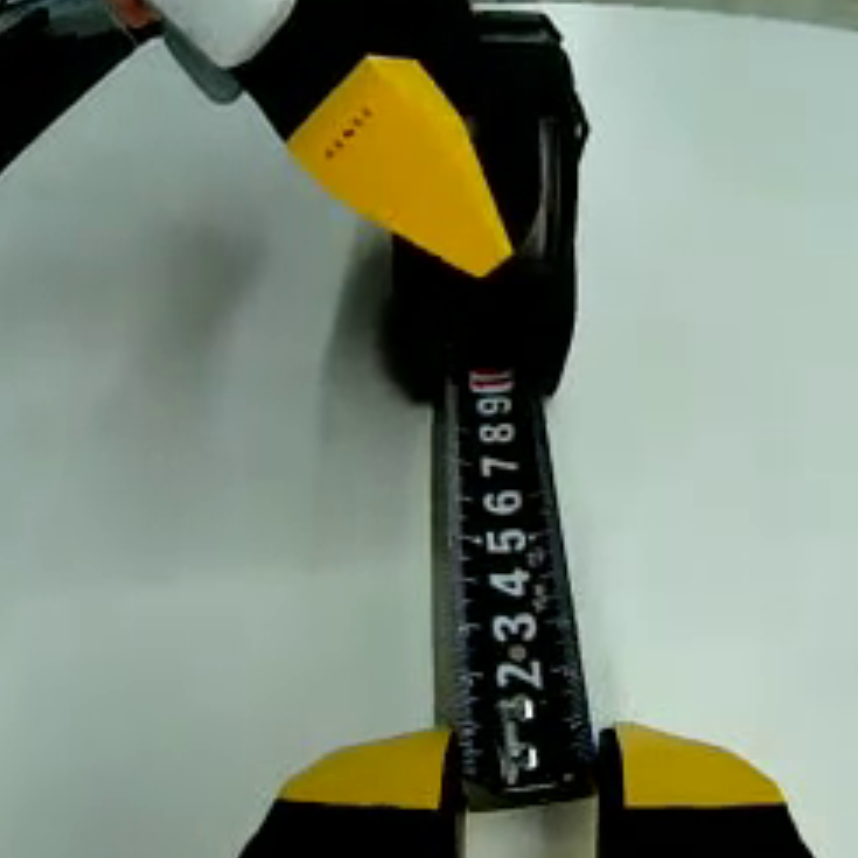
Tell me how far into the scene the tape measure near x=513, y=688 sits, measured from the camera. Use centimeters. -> That's 11.6 centimeters.
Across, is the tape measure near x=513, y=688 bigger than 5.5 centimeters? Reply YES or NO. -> NO
